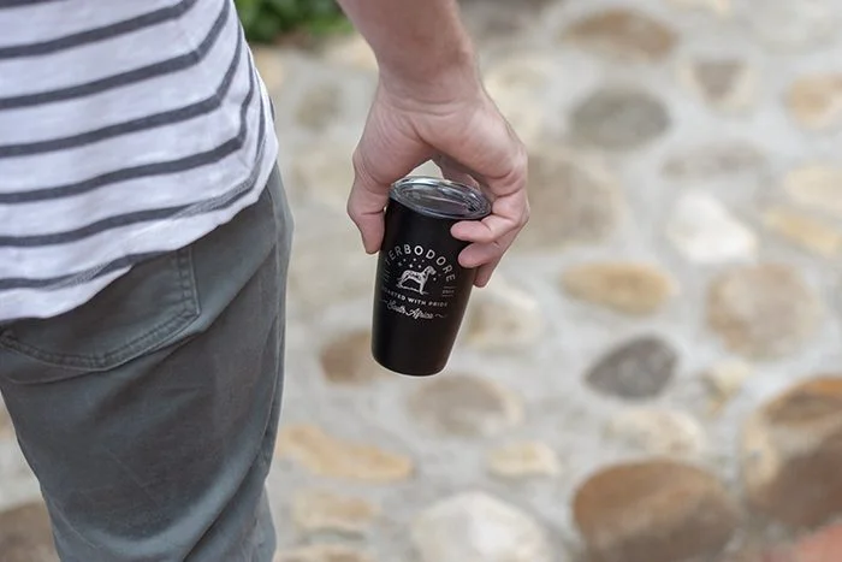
The clear plastic lid at <440, 197> lies at a distance from the spot at pixel <681, 67> of about 1.74 m.
Of the black coffee tumbler at <422, 273> and the grey stone at <466, 406>, nearest the camera position is the black coffee tumbler.
Of the tan stone at <341, 456> and the clear plastic lid, the one in front from the camera's view is the clear plastic lid.
Along the camera's viewing axis, the spot at pixel <215, 288> is 1.34 m out.
The direct distance between the black coffee tumbler at <422, 273> and the tan stone at <341, 456> works out to 0.88 m.
